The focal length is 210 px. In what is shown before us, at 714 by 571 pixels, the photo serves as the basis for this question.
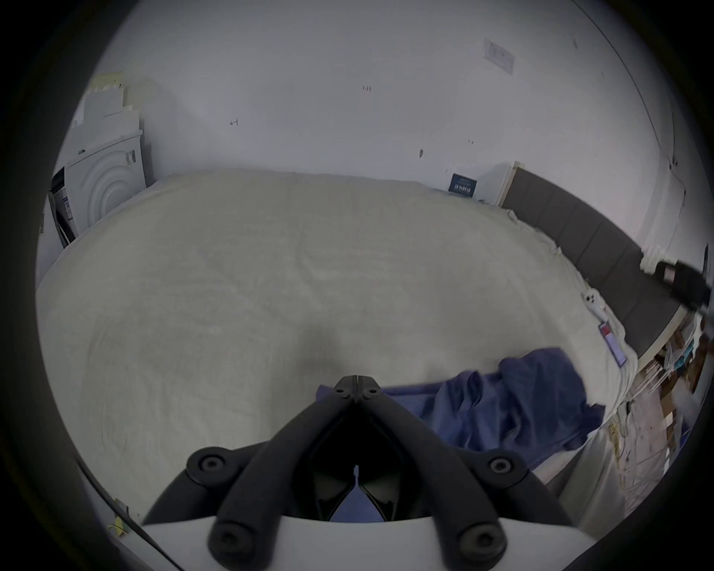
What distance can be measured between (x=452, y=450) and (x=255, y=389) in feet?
0.688

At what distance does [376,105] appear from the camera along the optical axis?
771 mm

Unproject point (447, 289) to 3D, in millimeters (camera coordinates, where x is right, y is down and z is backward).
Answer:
(169, 6, -373)

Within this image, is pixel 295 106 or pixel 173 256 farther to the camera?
pixel 295 106

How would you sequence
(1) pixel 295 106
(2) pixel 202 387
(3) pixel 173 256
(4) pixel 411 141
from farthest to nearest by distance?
(4) pixel 411 141, (1) pixel 295 106, (3) pixel 173 256, (2) pixel 202 387

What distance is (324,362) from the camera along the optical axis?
0.235 metres

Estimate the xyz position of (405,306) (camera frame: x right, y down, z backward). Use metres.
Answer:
(0.075, 0.032, -0.325)

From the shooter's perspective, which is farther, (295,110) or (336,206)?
(295,110)

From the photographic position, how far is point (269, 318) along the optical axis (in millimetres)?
265

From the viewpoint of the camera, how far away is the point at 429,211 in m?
0.676

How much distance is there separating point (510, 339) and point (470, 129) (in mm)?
1154

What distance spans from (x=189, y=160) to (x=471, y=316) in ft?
4.810

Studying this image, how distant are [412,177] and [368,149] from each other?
291 mm

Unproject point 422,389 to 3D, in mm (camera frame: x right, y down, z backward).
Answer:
(77, 123, -225)

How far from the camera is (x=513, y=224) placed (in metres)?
0.792

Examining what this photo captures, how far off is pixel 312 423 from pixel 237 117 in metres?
1.261

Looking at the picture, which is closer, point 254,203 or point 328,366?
point 328,366

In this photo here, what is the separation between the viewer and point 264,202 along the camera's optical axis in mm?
533

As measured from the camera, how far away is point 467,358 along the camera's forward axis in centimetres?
26.6

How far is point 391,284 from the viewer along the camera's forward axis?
0.356 m

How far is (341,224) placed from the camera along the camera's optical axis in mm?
486

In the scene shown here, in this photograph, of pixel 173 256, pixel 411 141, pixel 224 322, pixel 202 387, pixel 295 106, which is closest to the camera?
pixel 202 387

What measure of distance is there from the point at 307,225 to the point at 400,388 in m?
0.384
